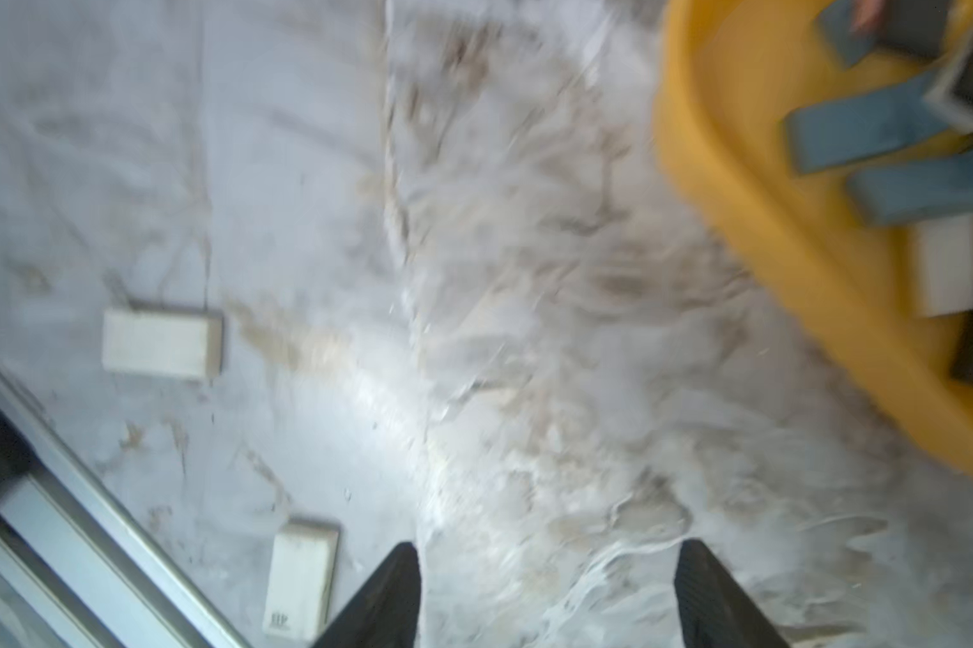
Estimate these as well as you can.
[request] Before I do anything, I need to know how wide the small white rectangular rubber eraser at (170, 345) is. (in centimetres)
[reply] 2.6
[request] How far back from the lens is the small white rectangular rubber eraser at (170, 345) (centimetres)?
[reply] 18.5
